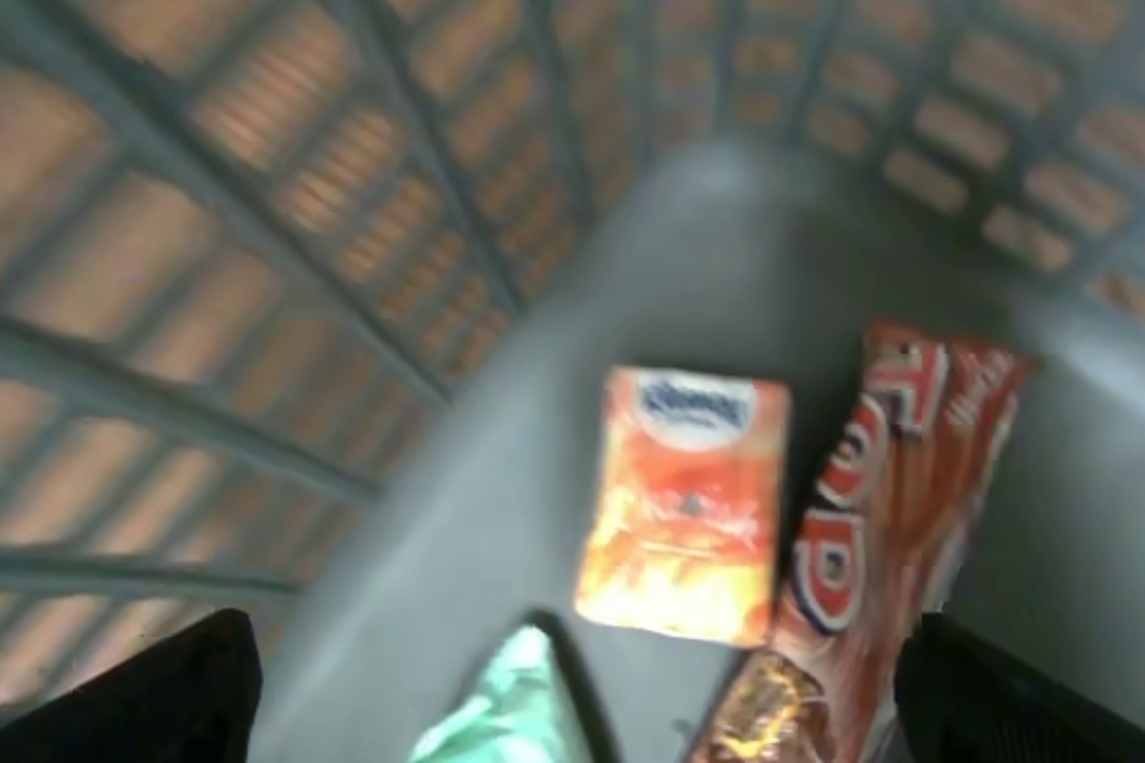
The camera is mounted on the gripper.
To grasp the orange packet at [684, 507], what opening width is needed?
~5.1 cm
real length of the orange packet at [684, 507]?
~7.5 cm
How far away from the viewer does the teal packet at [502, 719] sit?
~18.7 cm
